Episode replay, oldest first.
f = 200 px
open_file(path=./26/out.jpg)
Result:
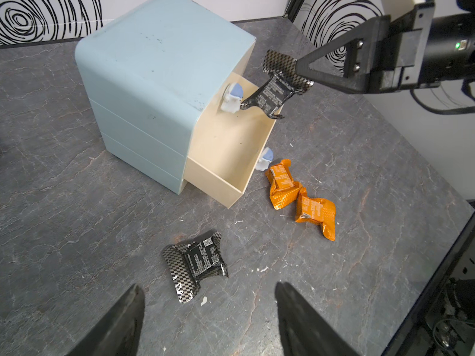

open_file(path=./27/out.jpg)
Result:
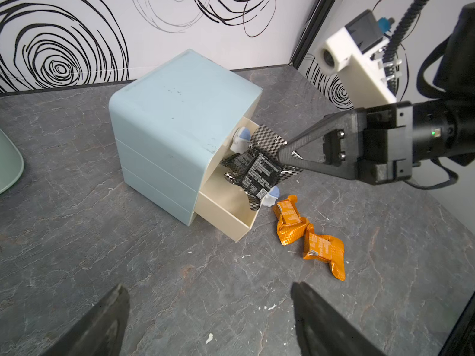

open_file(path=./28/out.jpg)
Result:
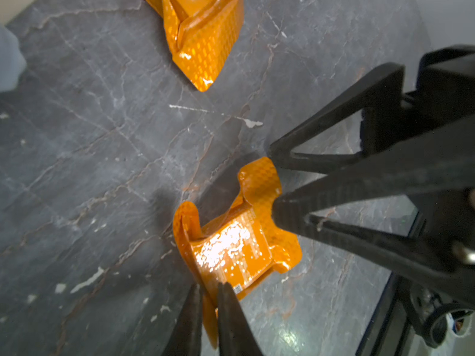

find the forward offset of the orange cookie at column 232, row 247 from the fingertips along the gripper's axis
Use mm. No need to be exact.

13

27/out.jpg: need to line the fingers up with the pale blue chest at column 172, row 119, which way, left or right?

left

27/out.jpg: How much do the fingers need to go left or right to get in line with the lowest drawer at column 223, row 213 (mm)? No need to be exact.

right 17

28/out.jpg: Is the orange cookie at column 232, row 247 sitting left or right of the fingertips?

right

